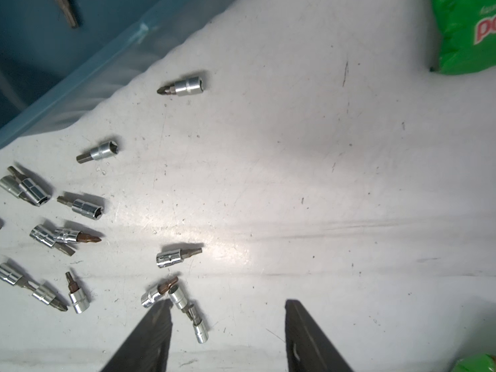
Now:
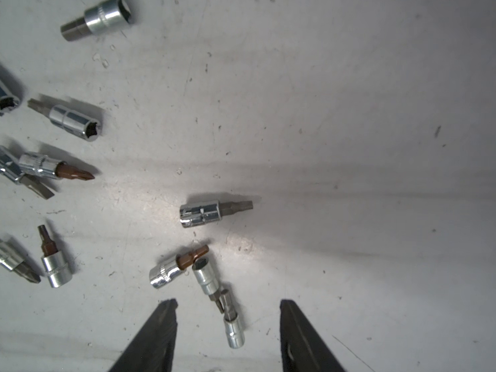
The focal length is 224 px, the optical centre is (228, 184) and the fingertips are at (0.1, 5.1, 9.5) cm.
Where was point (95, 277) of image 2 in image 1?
[105, 304]
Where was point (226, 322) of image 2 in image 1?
[194, 326]
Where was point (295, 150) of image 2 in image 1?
[223, 215]
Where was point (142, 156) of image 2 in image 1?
[130, 224]
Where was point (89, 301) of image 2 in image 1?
[101, 320]
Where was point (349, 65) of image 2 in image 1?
[246, 168]
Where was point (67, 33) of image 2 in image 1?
[80, 160]
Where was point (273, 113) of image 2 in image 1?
[207, 195]
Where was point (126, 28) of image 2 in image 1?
[115, 154]
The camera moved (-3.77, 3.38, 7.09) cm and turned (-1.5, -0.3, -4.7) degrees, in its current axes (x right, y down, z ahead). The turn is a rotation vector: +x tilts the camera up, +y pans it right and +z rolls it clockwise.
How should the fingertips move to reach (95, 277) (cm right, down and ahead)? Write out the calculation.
Same point in image 1: (105, 304)
Lens distortion: small
Corrected for the turn = (105, 304) rotated by (1.5, 0.3, 4.7) degrees = (99, 286)
Shift in y = 286 − 277 = 9 px, too small to triangulate
Depth ≈ 14.5 cm
Right of the camera ≈ -8.6 cm
Down from the camera ≈ 5.6 cm
From the fingertips = (right, down, depth) − fingertips = (-8.6, 5.6, 14.5) − (0.1, 5.1, 9.5) = (-8.7, 0.5, 5.0) cm
Between the fingers? no
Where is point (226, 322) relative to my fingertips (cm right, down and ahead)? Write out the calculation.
Same point in image 1: (194, 326)
Lens distortion: small
Corrected for the turn = (194, 326) rotated by (1.5, 0.3, 4.7) degrees = (185, 315)
Shift in x = 185 − 226 = -41 px
Pixels from centre = 185 − 228 = -43 px
Depth = (focal length × move right − pixels from centre × move ahead) ÷ shift = (224 × (-3.77) − (-43) × 7.09) ÷ (-41) = (-844.48 − (-304.87)) ÷ (-41) = -539.61 ÷ (-41) = 13.2 cm
Right of the camera ≈ -0.1 cm
Down from the camera ≈ 7.6 cm
From the fingertips = (right, down, depth) − fingertips = (-0.1, 7.6, 13.2) − (0.1, 5.1, 9.5) = (-0.2, 2.5, 3.7) cm
Between the fingers? no
